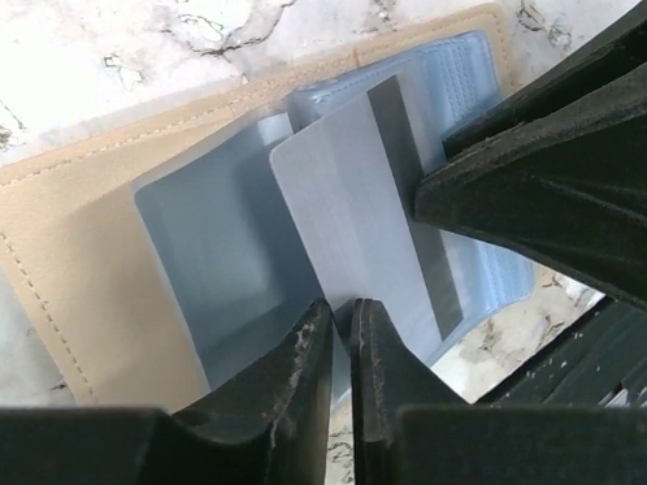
How much space is there between your fingertips and the tan folding card holder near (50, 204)? (Unit: cm) Leave out the unit. Answer: 7.5
